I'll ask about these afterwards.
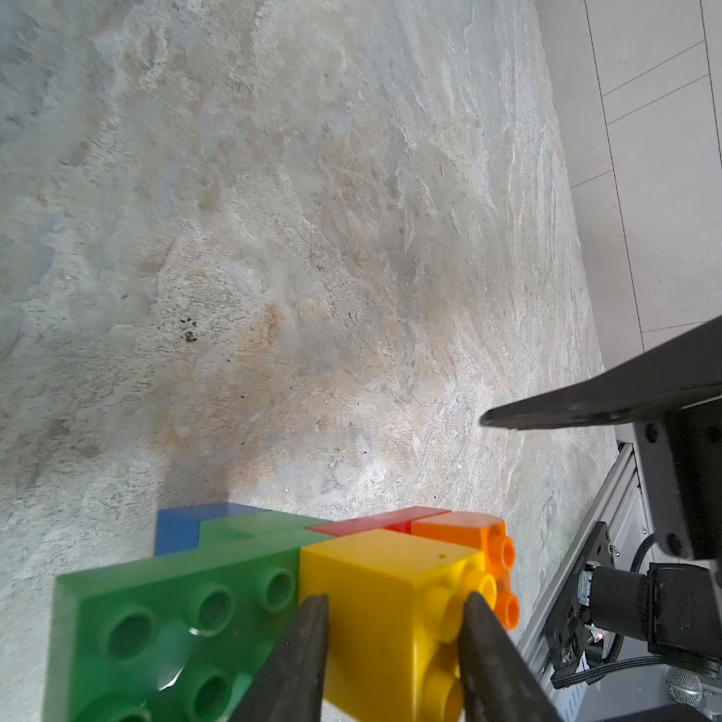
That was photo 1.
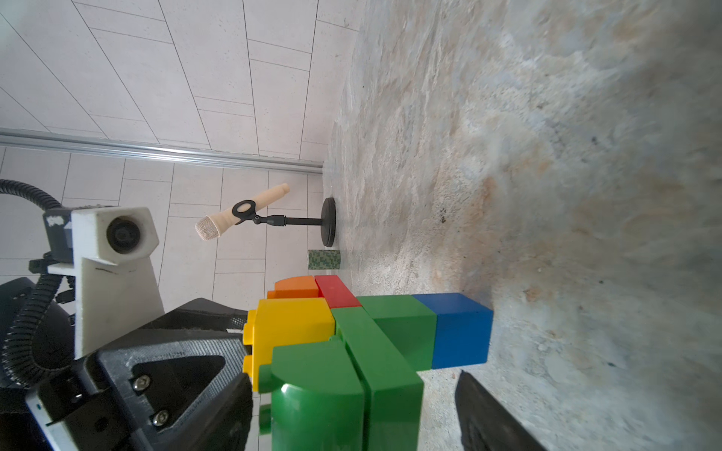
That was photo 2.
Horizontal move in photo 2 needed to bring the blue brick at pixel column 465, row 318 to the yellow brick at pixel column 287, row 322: left.
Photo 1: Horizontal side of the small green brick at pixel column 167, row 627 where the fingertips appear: right
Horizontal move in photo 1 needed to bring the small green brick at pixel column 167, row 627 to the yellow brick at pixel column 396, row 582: right.
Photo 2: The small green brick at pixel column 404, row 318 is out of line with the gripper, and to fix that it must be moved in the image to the left.
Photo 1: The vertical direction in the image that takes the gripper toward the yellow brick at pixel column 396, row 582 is up.
